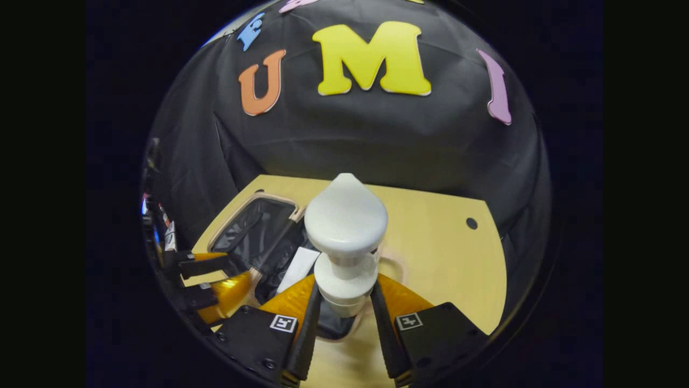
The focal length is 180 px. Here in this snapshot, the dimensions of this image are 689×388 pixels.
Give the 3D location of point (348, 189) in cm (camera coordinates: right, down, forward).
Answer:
(0.1, -0.5, 8.9)

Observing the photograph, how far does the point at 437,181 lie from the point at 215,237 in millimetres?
797

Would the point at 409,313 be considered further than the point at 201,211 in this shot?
No

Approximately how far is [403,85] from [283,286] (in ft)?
2.180

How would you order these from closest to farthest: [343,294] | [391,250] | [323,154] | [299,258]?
[343,294] → [299,258] → [391,250] → [323,154]

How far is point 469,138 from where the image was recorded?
0.406 meters

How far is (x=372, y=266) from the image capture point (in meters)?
0.112

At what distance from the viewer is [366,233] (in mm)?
68

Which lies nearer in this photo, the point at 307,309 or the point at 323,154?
the point at 307,309

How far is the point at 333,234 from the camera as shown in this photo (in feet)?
0.226

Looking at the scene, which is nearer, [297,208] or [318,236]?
[318,236]

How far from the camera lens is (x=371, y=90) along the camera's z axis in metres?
0.428

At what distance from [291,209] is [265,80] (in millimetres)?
638

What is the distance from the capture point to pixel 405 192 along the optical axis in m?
0.603

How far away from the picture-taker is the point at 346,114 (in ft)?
1.701

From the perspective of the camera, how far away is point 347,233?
0.225 feet

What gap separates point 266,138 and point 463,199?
35.68 inches

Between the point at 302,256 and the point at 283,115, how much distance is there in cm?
61.3

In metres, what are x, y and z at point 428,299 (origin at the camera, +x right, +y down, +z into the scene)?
(0.189, 0.265, 0.285)

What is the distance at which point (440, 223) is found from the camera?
465mm

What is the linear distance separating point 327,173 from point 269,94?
494 mm

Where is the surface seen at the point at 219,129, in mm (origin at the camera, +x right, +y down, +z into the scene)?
(-777, -472, 736)

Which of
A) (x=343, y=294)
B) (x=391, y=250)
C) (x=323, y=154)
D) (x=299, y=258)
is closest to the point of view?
(x=343, y=294)
